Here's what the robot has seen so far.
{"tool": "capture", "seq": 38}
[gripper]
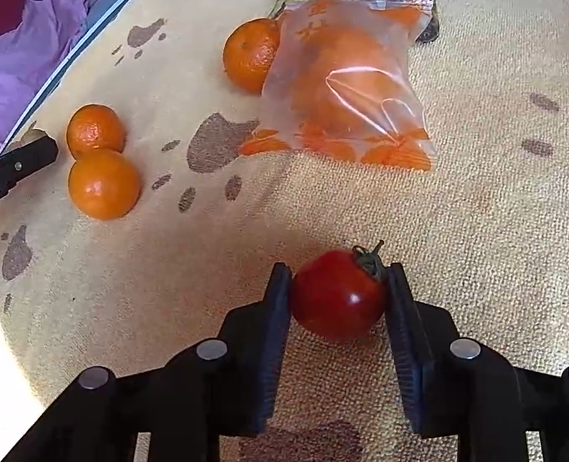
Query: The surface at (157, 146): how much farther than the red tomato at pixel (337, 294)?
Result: about 112 mm
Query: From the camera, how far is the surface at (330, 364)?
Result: about 125 mm
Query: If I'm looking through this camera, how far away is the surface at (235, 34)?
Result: about 187 mm
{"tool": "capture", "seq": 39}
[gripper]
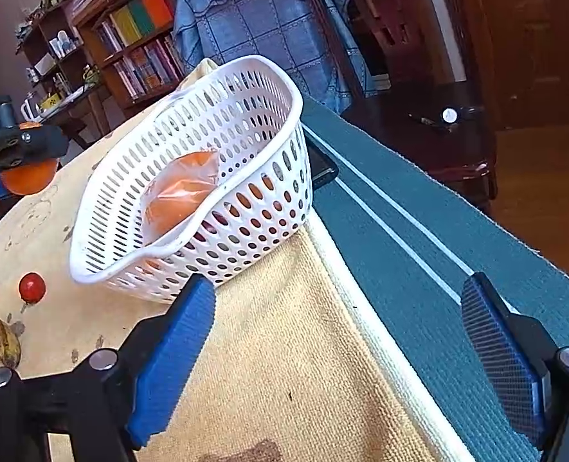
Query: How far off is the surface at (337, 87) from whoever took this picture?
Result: about 1061 mm
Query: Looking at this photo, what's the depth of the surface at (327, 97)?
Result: about 1061 mm
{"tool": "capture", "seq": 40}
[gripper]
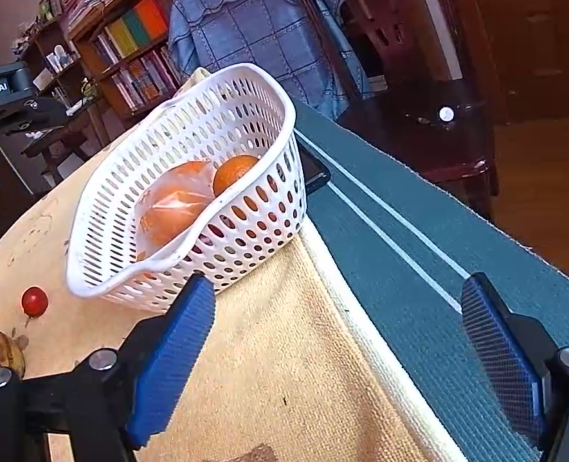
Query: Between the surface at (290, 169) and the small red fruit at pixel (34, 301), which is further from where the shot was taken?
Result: the small red fruit at pixel (34, 301)
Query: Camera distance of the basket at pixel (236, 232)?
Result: about 192 mm
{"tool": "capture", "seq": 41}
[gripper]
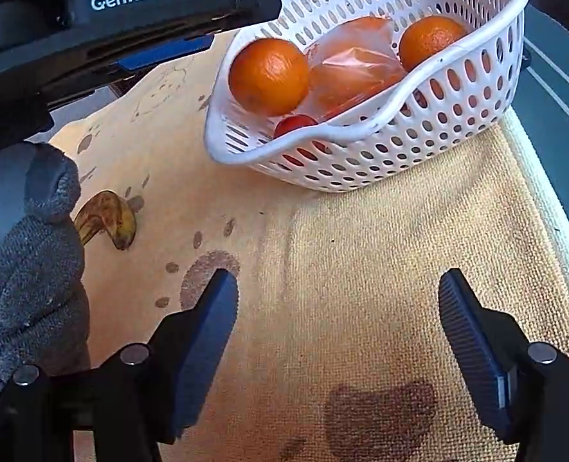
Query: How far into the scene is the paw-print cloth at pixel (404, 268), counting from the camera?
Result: about 158 mm
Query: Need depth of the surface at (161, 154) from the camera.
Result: about 370 mm
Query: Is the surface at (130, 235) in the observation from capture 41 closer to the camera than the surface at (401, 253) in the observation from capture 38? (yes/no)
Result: no
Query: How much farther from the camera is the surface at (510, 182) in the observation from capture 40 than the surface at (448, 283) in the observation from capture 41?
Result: 989 mm
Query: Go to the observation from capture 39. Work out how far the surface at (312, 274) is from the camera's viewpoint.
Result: about 209 mm
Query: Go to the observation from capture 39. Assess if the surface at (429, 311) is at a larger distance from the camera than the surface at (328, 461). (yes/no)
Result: yes
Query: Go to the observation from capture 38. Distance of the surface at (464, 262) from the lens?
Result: about 124 mm
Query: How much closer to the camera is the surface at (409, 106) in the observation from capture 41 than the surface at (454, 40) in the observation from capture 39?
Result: 1013 mm
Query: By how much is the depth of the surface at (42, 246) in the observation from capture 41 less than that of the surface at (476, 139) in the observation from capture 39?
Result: 575 mm
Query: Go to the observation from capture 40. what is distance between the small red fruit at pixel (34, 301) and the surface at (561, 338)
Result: about 404 mm
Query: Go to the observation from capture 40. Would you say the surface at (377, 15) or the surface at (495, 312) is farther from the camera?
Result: the surface at (377, 15)
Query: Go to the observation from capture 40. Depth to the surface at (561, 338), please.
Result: about 128 mm
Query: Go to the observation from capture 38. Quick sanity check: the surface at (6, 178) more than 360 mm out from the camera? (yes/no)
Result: no
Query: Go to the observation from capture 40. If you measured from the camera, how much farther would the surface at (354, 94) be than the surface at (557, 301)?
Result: about 915 mm
